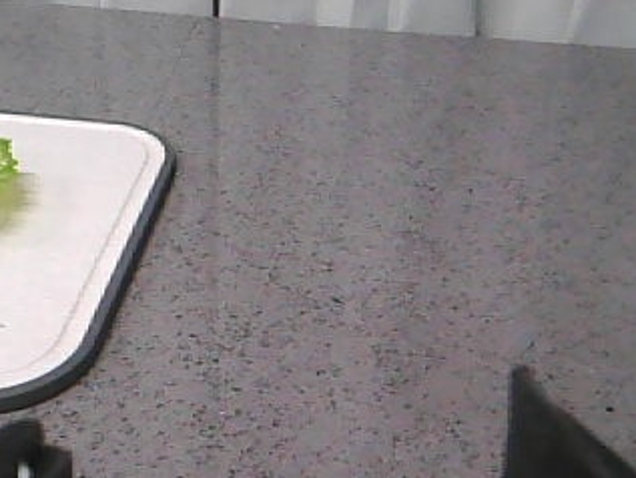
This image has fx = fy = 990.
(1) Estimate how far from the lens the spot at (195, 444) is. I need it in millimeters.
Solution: About 378mm.
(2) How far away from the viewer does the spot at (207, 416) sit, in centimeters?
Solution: Its depth is about 39.1cm.
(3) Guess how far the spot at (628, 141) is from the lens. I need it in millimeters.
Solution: It's about 628mm away.
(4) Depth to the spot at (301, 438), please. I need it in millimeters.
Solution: Maybe 386mm.
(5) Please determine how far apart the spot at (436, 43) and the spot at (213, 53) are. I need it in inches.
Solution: approx 6.7in
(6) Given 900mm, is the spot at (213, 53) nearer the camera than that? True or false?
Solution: true
